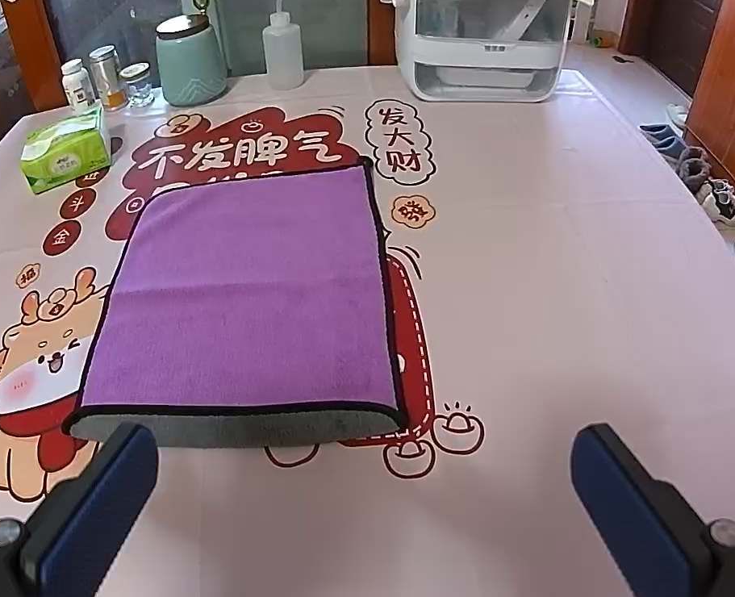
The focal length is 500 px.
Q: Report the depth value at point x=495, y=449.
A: approximately 36.8 cm
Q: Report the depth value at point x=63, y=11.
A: approximately 66.5 cm
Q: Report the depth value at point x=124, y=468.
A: approximately 9.7 cm
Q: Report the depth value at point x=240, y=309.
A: approximately 45.5 cm
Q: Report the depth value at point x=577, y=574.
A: approximately 29.9 cm
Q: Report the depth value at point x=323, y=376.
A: approximately 41.1 cm
